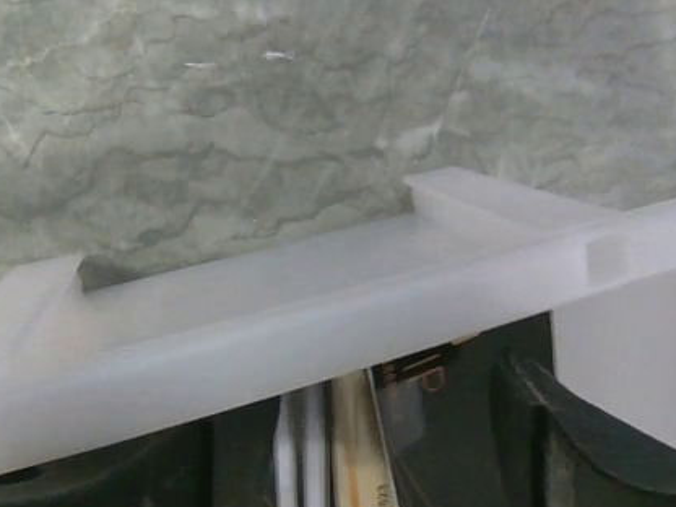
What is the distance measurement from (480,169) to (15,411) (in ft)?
0.408

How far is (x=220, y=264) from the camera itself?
156 millimetres

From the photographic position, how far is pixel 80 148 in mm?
146

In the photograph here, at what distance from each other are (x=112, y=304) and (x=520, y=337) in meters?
0.093

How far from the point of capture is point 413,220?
0.158m

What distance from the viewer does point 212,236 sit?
0.157 m

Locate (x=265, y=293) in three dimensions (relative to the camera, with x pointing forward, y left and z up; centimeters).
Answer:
(12.9, 1.4, -0.8)

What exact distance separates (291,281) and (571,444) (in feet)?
0.223

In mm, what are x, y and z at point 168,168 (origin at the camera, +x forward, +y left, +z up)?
(151, 38, 19)

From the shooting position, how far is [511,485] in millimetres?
118

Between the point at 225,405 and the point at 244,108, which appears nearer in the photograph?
the point at 225,405

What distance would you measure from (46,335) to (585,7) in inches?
5.82

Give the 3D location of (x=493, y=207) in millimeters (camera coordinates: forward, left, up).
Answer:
(117, -29, 9)

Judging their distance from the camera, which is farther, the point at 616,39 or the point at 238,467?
the point at 616,39

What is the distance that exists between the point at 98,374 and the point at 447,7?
121 millimetres

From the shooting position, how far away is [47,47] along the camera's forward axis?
0.140 m

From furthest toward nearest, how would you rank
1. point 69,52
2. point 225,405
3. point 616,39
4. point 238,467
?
point 616,39 → point 69,52 → point 238,467 → point 225,405

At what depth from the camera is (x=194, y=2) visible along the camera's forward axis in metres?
0.144

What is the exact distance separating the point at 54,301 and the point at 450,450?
93 mm

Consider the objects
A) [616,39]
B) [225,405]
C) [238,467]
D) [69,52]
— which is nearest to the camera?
[225,405]

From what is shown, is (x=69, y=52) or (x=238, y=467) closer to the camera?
(x=238, y=467)

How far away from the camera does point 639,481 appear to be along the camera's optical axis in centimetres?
6.2

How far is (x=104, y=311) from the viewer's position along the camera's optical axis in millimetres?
137
